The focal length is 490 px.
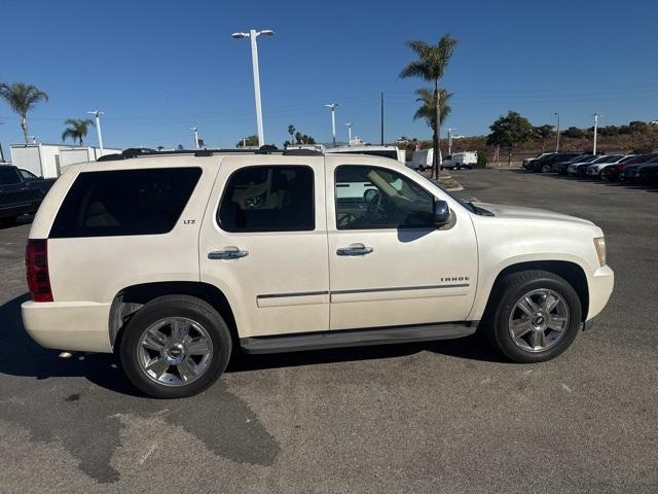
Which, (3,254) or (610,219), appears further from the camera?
(610,219)

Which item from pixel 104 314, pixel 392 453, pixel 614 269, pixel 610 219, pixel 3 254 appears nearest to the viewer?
pixel 392 453

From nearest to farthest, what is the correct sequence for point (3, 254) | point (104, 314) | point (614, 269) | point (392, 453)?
point (392, 453) → point (104, 314) → point (614, 269) → point (3, 254)

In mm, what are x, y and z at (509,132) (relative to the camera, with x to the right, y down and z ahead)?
(25209, -16016, 68688)

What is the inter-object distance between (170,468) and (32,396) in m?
1.67

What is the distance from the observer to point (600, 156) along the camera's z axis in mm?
36375

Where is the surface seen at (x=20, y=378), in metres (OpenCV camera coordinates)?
(-2.64, 1.12, 4.20)

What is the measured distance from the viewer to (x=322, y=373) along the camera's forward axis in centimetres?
409

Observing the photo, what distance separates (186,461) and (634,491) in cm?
250

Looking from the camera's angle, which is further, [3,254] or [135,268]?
[3,254]

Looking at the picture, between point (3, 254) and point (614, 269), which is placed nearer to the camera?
point (614, 269)

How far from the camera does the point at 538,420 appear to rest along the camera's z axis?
10.8 feet

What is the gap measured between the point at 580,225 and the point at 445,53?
95.2 ft

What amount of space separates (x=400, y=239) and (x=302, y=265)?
30.5 inches

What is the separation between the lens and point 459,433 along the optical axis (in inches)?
125

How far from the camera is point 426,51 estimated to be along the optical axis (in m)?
30.2

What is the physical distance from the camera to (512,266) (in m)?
4.02

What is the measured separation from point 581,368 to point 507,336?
25.4 inches

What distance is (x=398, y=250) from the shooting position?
3766 millimetres

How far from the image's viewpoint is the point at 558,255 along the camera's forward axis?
3.98 m

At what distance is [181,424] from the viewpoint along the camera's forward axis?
339 centimetres

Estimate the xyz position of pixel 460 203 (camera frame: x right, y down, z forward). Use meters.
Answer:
(1.09, -0.36, 4.10)

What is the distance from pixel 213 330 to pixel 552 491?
7.87ft
